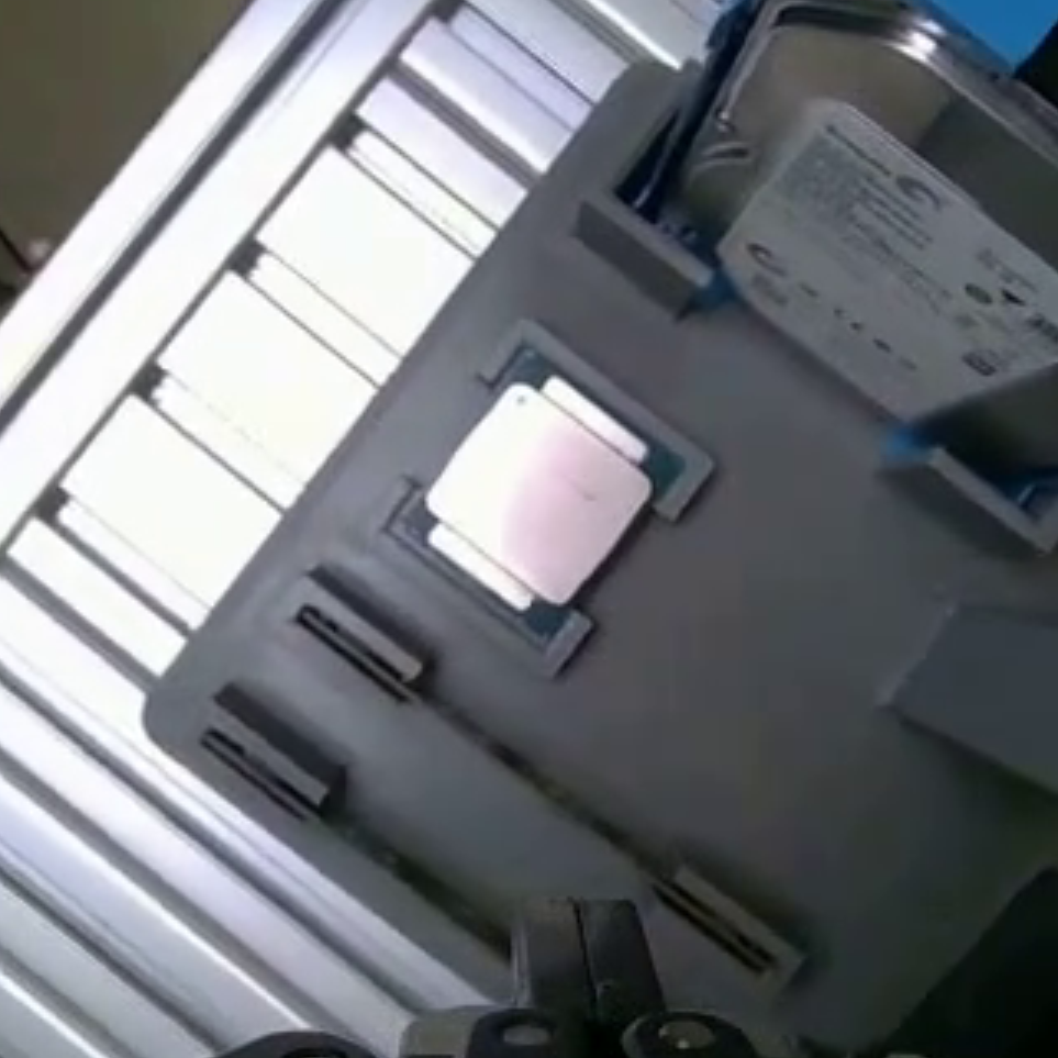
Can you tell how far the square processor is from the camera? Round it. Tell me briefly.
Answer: That's 12 inches.
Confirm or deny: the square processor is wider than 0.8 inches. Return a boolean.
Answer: True
